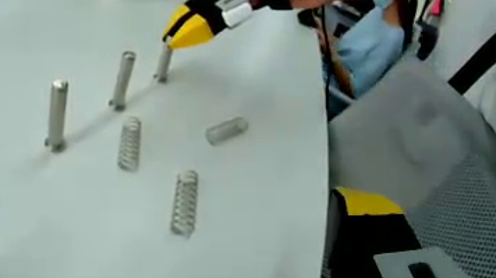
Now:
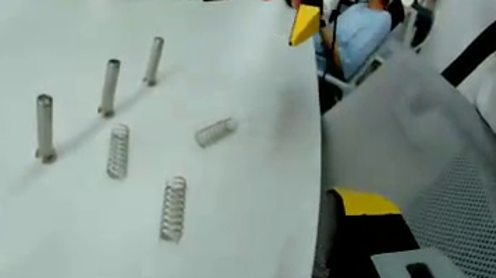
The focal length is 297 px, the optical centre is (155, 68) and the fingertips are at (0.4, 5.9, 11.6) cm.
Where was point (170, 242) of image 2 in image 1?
[180, 235]
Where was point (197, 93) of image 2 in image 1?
[208, 92]
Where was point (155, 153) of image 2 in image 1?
[166, 148]
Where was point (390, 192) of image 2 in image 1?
[393, 193]
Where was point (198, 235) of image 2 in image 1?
[207, 230]
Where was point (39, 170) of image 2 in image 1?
[48, 158]
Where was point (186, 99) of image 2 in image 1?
[197, 97]
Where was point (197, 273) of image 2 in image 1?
[206, 268]
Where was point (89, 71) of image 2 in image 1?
[100, 66]
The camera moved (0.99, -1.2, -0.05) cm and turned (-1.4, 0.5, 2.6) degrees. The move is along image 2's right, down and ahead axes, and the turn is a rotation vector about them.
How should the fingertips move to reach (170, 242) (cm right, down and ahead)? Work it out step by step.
In image 1: (180, 235)
Lens distortion: too large to triangulate
Depth by eye ≈ 17.6 cm
Right of the camera ≈ 1.0 cm
Down from the camera ≈ 11.8 cm
From the fingertips = (right, down, depth) − fingertips = (1.0, 11.8, 17.6) − (0.4, 5.9, 11.6) = (0.6, 5.9, 6.0) cm
Would the fingertips close on that exact spot? no
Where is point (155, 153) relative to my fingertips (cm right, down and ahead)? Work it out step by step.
In image 1: (166, 148)
Lens distortion: too large to triangulate
Depth by eye ≈ 25.1 cm
Right of the camera ≈ 0.0 cm
Down from the camera ≈ 7.5 cm
From the fingertips = (right, down, depth) − fingertips = (0.0, 7.5, 25.1) − (0.4, 5.9, 11.6) = (-0.4, 1.6, 13.5) cm
Would the fingertips close on that exact spot? no
